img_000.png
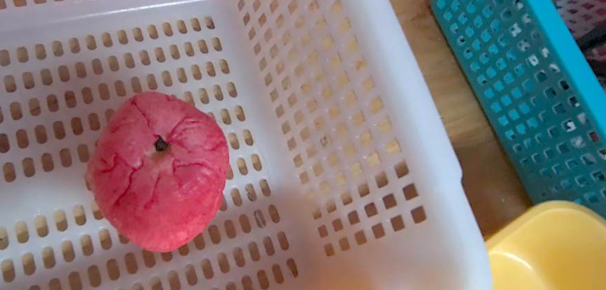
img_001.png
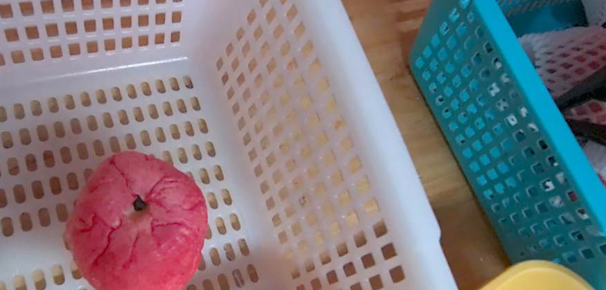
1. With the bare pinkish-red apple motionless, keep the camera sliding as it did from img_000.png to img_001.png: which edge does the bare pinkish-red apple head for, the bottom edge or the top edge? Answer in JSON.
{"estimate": "the bottom edge"}
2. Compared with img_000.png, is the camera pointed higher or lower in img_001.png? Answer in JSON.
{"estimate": "higher"}
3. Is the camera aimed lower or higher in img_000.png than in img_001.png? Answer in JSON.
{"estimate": "lower"}
